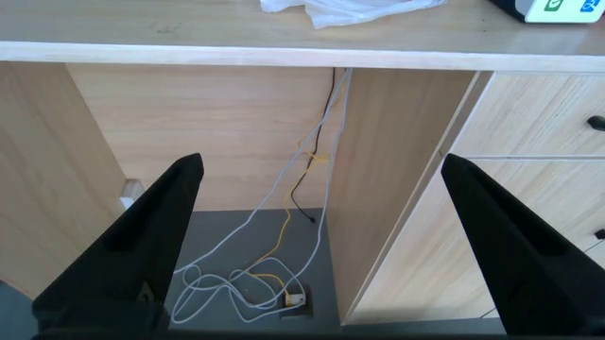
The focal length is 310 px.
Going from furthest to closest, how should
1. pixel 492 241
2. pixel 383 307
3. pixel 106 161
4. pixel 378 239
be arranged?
1. pixel 106 161
2. pixel 383 307
3. pixel 378 239
4. pixel 492 241

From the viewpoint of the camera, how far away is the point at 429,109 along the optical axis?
1.459 feet

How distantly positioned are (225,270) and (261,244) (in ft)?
0.530

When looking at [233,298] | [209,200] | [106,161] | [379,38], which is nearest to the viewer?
[379,38]

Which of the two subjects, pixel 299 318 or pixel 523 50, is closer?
pixel 523 50

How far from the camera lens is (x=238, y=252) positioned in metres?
1.180

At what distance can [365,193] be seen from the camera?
748mm

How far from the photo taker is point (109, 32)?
0.287 meters

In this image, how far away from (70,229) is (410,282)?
871mm

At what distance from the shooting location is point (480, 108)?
354 millimetres

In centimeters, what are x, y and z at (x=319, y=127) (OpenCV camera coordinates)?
(4.8, -14.5, 98.7)

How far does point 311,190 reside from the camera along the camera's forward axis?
4.014 ft

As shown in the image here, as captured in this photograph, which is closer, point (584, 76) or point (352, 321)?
point (584, 76)

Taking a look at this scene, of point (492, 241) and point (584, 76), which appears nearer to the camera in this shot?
point (492, 241)

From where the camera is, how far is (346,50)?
28.7cm

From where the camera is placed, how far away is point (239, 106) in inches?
36.50

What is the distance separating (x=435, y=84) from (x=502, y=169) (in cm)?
15.1

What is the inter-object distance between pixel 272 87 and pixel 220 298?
0.732 metres

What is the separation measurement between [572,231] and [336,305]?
0.725m

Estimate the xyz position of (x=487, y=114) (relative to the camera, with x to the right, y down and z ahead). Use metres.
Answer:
(0.211, -0.069, 0.362)

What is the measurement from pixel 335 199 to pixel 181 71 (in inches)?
24.33

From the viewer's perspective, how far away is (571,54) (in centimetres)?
31.3

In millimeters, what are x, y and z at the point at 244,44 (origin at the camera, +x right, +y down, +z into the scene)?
(-55, -117, 283)
